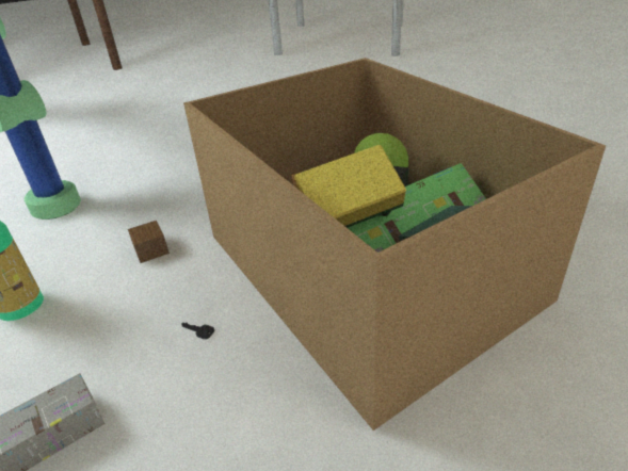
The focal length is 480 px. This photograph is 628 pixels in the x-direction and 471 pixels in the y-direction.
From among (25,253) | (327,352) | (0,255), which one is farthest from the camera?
(25,253)

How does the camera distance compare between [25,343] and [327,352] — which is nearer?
[327,352]

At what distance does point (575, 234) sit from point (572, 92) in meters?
0.802

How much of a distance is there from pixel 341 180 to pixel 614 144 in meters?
0.732

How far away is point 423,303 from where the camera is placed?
16.41 inches

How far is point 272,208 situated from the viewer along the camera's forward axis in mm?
492

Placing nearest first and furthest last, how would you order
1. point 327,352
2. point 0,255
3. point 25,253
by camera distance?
1. point 327,352
2. point 0,255
3. point 25,253

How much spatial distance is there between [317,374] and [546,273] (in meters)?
0.285

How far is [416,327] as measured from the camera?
1.411ft

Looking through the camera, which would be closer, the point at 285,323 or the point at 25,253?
the point at 285,323

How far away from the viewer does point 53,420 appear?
475 mm

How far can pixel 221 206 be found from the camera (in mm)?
654

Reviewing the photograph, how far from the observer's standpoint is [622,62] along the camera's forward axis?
132.1cm

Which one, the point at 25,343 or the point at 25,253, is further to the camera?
the point at 25,253

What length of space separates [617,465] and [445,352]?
18.0 centimetres

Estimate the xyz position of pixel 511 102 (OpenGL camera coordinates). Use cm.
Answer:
(47.8, 32.1, -112.4)

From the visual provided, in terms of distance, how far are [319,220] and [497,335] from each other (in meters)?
0.278

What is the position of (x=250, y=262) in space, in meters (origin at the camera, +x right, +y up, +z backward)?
(-0.084, -0.035, -0.635)

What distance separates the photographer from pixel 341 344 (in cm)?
46.8

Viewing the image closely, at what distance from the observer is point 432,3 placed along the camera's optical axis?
2069 millimetres

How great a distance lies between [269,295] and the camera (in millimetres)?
616

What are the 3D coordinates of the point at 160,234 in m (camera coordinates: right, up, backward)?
(-0.224, 0.001, -0.713)

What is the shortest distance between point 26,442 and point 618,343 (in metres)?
0.624
